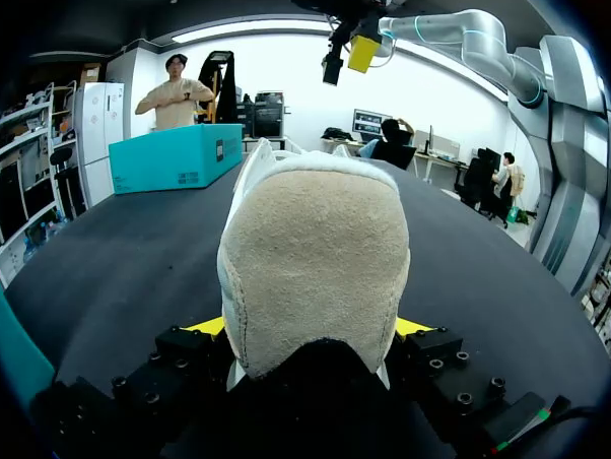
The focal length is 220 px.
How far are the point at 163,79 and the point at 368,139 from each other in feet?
11.652

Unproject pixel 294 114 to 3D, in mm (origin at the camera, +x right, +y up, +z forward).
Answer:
(-157, 1639, 2741)

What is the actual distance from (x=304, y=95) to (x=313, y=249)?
125.73 inches

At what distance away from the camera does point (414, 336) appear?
7.2cm

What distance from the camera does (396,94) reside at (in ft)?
8.590

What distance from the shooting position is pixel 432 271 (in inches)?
8.06

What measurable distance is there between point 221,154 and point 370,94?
3033mm

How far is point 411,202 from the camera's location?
41.8 cm

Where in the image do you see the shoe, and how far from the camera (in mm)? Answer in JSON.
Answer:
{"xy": [313, 262], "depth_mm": 66}

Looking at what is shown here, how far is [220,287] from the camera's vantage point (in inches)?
6.66

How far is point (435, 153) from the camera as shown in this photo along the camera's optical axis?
2.848 m

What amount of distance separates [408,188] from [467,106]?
4019 mm

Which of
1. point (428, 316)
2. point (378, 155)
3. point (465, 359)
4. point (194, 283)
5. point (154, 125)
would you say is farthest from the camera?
point (154, 125)

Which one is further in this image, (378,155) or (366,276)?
(378,155)

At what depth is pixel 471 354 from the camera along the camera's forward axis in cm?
10.6

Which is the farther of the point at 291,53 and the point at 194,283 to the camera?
the point at 291,53

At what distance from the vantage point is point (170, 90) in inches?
46.15

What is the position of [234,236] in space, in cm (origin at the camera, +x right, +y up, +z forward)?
(-2.3, -0.2, 6.8)
